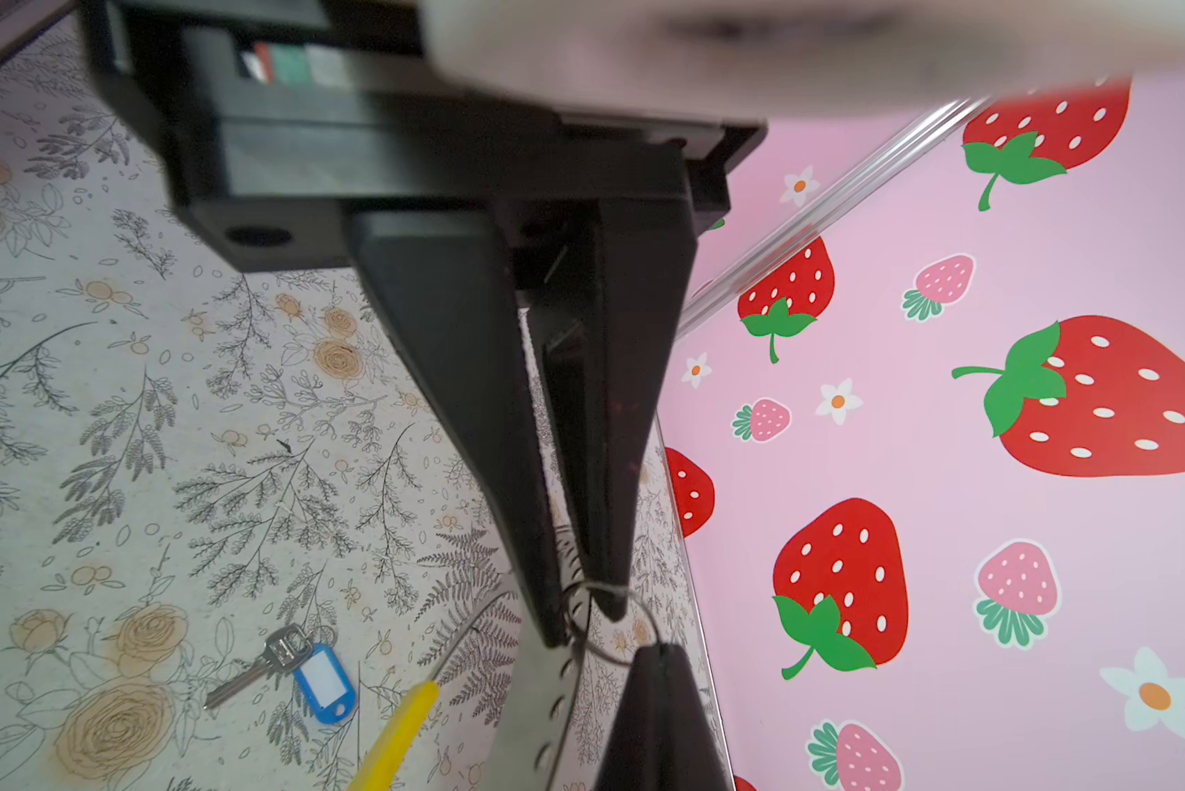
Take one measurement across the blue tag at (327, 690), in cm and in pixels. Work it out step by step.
Real size ~ 4.2 cm
Edges: (310, 658), (343, 720)
Size in pixels = sqrt((343 - 310)**2 + (720 - 658)**2) = 70 px
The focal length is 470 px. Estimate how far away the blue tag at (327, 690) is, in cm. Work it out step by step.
Distance from the camera = focal length * real size / size in pixels = 470 * 4.2 / 70 = 28.2 cm
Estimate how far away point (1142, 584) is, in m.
0.422
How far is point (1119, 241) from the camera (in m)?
0.520
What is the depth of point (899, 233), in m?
0.689
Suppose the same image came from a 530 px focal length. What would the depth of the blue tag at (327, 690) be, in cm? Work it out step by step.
Distance from the camera = focal length * real size / size in pixels = 530 * 4.2 / 70 = 31.8 cm
